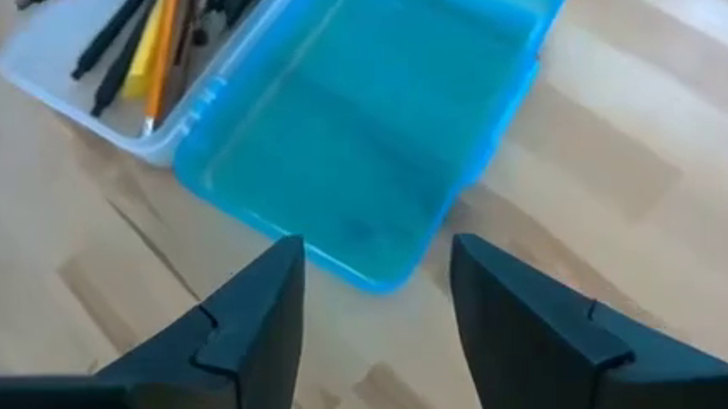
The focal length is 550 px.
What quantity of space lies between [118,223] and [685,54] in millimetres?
334

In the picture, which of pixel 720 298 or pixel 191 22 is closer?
pixel 720 298

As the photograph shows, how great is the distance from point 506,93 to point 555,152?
1.65 inches

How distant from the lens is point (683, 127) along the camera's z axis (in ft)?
0.984

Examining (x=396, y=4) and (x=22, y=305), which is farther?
(x=396, y=4)

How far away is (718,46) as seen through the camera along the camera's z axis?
0.319 meters

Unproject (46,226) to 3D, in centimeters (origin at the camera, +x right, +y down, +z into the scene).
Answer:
(-17.5, 1.2, 29.2)

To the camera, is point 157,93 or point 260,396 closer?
point 260,396

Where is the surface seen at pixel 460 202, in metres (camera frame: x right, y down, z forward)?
(0.050, -0.001, 0.290)

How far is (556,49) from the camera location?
12.78 inches

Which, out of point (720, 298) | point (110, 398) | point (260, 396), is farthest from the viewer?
point (720, 298)

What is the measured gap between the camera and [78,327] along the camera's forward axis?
267 millimetres

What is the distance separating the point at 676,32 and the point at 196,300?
1.023 ft

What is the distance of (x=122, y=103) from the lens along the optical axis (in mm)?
316

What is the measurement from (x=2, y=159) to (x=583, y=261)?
12.97 inches

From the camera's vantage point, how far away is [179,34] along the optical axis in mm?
323

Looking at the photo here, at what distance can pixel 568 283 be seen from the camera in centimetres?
27.1

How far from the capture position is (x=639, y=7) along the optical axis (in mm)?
333

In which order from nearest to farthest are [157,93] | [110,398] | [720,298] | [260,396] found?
[110,398] < [260,396] < [720,298] < [157,93]

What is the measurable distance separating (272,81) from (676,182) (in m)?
0.225

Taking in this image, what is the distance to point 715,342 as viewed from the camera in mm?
257

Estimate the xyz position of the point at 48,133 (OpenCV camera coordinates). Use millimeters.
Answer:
(-191, -43, 317)

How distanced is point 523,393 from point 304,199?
220 millimetres
